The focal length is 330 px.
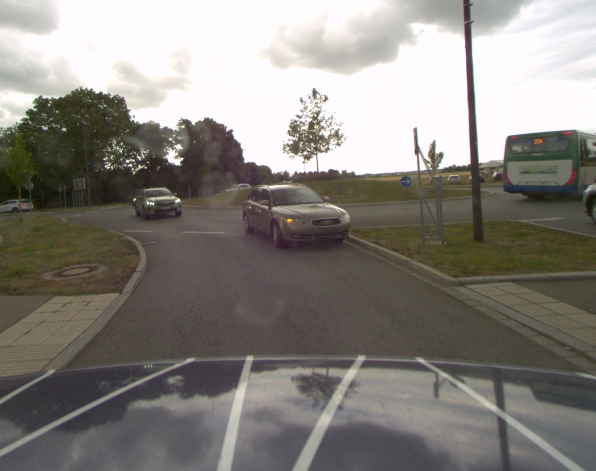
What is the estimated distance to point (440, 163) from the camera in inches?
1690

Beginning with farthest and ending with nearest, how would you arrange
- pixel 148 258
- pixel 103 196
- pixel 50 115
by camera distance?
1. pixel 103 196
2. pixel 50 115
3. pixel 148 258

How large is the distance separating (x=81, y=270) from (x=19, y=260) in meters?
2.84

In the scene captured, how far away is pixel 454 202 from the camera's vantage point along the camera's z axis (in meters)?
17.4

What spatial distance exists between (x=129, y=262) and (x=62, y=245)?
429cm

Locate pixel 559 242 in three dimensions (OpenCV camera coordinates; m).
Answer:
(5.28, 0.07, 7.78)

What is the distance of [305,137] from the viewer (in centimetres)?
2785

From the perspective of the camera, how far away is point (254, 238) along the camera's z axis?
9883mm

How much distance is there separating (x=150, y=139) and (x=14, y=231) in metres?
38.2

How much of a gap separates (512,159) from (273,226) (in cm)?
1306

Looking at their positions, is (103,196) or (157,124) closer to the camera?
(103,196)

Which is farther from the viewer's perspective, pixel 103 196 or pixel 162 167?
pixel 162 167

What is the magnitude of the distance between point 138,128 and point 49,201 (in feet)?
56.7

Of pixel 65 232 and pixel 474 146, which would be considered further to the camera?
pixel 65 232

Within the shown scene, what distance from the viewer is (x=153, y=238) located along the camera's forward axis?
34.2ft

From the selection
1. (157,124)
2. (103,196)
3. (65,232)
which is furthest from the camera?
(157,124)

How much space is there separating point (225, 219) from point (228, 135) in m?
49.1

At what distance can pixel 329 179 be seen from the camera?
2639cm

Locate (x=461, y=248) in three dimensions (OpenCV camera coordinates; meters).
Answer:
(3.22, 0.22, 7.35)

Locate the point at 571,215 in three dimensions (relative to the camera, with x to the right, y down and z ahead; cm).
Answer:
(876, -77, 1224)

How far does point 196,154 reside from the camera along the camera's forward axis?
48.9 m

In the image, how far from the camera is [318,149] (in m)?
27.1

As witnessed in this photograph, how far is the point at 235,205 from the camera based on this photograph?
19.7 metres
